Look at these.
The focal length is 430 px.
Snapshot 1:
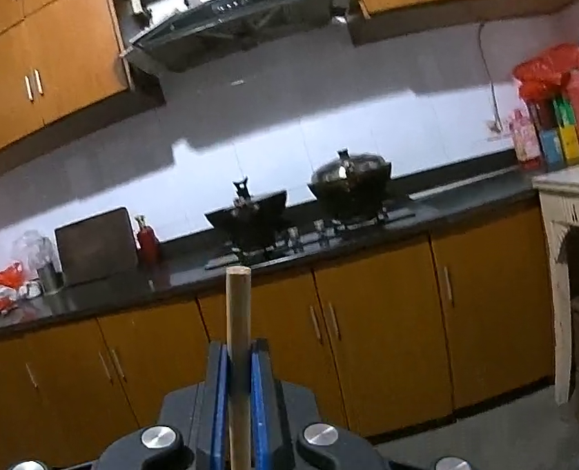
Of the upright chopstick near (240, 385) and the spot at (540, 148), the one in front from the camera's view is the upright chopstick near (240, 385).
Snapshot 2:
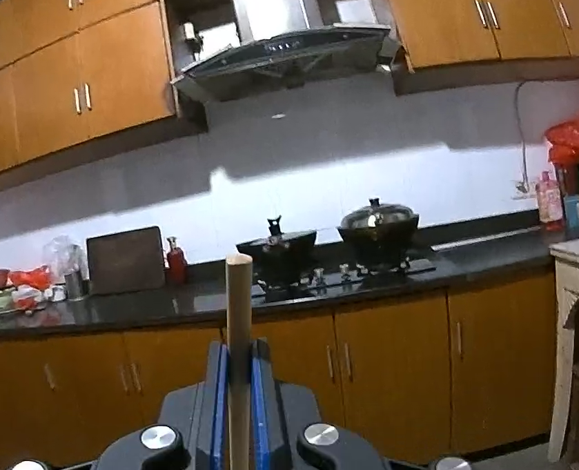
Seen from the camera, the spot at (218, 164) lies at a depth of 1.94 m.
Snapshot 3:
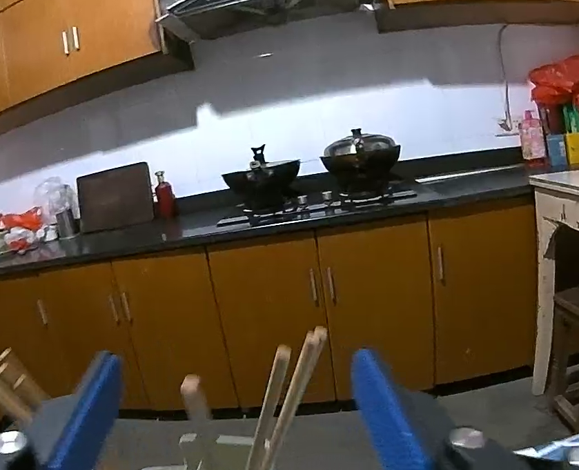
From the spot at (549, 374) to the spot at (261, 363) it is 1.11 m.
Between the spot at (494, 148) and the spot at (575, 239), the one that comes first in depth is the spot at (575, 239).
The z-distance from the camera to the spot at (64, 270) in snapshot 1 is 1.86 m.
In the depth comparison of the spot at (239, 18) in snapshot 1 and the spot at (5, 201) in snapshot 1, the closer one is the spot at (239, 18) in snapshot 1.
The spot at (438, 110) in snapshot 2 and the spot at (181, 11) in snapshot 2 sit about 1.28 m from each other.
